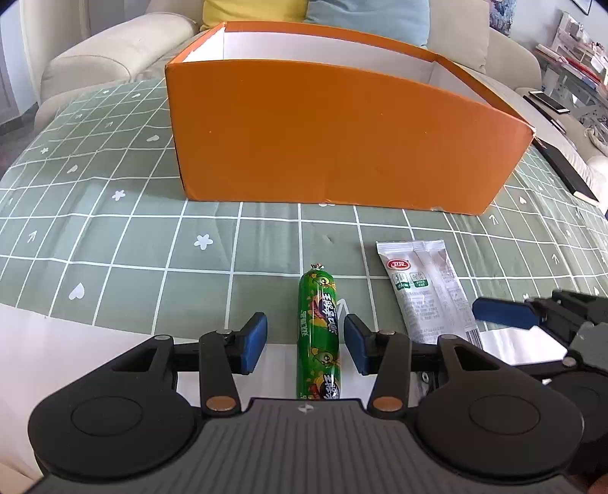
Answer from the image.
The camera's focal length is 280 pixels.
**As seen in the photo, which lies farther from the camera: the cloth at (95, 213) or the beige sofa at (106, 53)? Reply in plain English.**
The beige sofa lies farther out.

**As seen in the photo, which lies farther from the camera: the green sausage stick at (318, 334) or the white snack packet at (426, 289)? Reply in plain English.**
The white snack packet lies farther out.

**As seen in the photo, which lies farther from the camera: the point at (172, 92) or the orange box at (342, 141)? Reply in plain English.**
The orange box at (342, 141) lies farther out.

**As seen in the photo, which lies farther from the camera: the point at (356, 123) or the point at (479, 168)? Reply in plain English.**
The point at (479, 168) lies farther out.

**As seen in the photo, which lies farther from the camera: the point at (106, 348) or the point at (482, 330)? Reply in plain English.**
The point at (482, 330) lies farther out.

